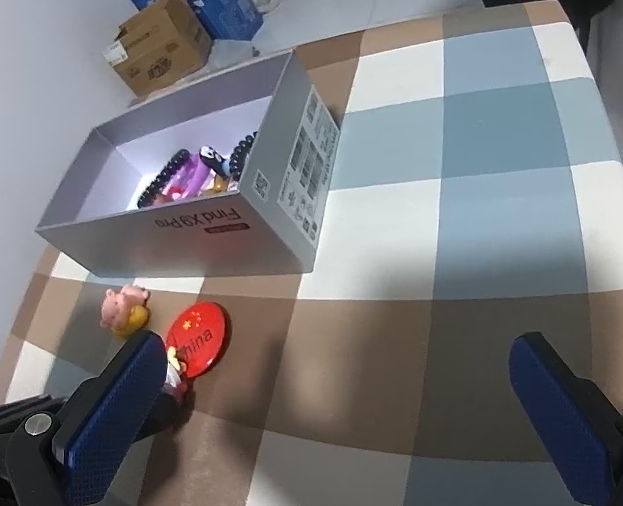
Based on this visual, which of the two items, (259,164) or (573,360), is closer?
(573,360)

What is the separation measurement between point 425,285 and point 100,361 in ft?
0.651

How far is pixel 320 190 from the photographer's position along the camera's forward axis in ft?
0.679

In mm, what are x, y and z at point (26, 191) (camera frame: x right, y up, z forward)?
(-776, 145, 908)

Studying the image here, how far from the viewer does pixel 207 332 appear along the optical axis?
0.637 ft

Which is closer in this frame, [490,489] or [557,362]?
[557,362]

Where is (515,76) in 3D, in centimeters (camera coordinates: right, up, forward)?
(11.5, 9.8, 19.6)

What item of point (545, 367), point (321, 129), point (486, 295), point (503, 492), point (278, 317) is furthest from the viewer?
point (321, 129)

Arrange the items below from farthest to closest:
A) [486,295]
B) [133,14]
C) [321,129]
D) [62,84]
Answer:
[133,14]
[62,84]
[321,129]
[486,295]

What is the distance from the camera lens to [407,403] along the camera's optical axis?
0.143 meters

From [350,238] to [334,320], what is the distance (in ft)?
0.135

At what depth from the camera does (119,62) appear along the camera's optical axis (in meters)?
1.022

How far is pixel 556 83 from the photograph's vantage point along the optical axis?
0.180 metres

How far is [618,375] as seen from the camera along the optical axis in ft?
0.357

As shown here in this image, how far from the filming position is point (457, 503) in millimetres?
115

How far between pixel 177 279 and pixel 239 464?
116 millimetres

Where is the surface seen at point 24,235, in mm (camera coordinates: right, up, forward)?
(-776, 28, 909)

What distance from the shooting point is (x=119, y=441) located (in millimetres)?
80

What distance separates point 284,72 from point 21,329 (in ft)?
1.017

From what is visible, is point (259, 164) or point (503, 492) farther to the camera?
point (259, 164)

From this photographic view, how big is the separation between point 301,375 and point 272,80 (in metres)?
0.153

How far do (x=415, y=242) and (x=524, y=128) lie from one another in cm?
8.2

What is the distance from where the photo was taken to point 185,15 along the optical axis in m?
1.017
